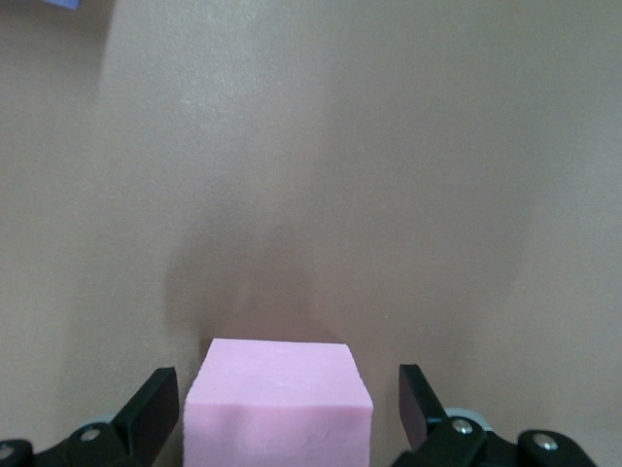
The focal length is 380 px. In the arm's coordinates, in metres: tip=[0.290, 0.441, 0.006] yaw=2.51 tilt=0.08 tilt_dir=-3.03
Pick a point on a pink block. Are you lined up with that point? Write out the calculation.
Pink block: pixel (270, 404)
Where the gripper would land: (288, 372)
Gap right in the image ≈ -0.005 m
Gap up in the image ≈ 0.011 m (measured in the arm's xy plane; from this camera angle, the point appears below the landing spot)
Image right, in the arm's axes = (cos(yaw), sin(yaw)) = (cos(2.51), sin(2.51)) = (-0.807, 0.590)
Image up, in the arm's axes = (-sin(yaw), cos(yaw)) = (-0.590, -0.807)
Move = gap right · image right + gap up · image up = -0.005 · (-0.807, 0.590) + 0.011 · (-0.590, -0.807) = (-0.002, -0.012) m
Target = tip + move = (0.290, 0.441) + (-0.002, -0.012) = (0.288, 0.429) m
Length of the move = √((-0.002)² + (-0.012)²) = 0.012 m
Lined up (within 0.02 m)? 0.012 < 0.02, so yes
